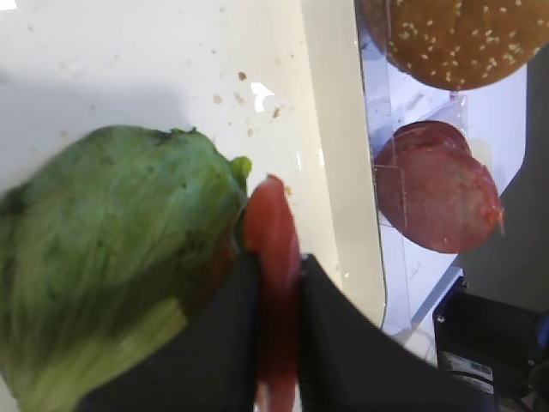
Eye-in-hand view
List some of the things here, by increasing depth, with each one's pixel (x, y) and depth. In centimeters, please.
- green lettuce leaf: [105, 253], 11.9 cm
- white tray: [277, 84], 19.5 cm
- sesame burger bun: [447, 45], 19.5 cm
- red salami slice: [444, 201], 22.3 cm
- red salami slice: [425, 134], 23.5 cm

